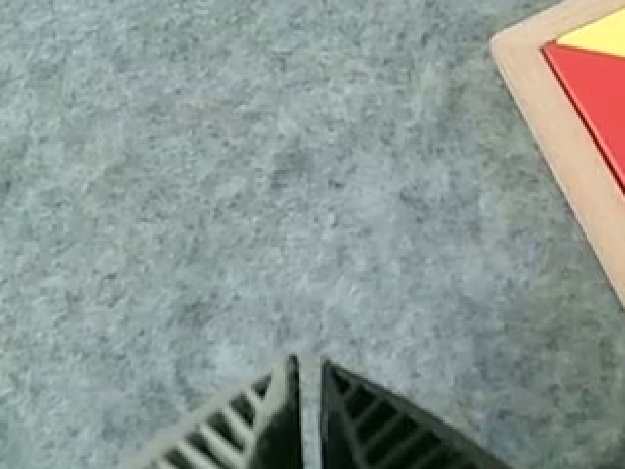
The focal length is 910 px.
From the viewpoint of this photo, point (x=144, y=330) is 0.223 metres away.
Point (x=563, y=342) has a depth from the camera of 0.182 metres.
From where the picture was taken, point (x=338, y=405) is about 0.119 metres away.
